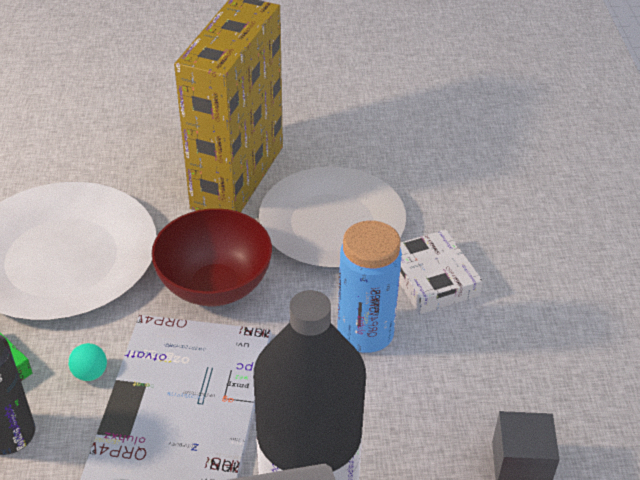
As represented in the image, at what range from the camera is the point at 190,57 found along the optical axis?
1.095m

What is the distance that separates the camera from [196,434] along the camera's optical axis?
3.246 feet

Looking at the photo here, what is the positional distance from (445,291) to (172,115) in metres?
0.495

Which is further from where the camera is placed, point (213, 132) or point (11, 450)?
point (213, 132)

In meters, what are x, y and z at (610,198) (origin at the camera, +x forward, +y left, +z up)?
(1.265, -0.372, 0.053)

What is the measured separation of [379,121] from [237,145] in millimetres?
282

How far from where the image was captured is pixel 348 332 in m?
1.061

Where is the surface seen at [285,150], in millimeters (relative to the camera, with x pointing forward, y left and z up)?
(1326, 46, 120)

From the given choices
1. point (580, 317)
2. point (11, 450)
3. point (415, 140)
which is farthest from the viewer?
point (415, 140)

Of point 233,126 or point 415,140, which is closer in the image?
point 233,126

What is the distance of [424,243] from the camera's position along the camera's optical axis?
1165 millimetres

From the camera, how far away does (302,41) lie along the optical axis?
1514mm

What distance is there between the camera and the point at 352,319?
41.02 inches

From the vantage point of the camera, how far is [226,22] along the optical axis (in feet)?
3.764

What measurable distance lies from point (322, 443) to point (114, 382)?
0.361m

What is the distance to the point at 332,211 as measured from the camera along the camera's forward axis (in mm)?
1236

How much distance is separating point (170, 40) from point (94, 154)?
28.3cm
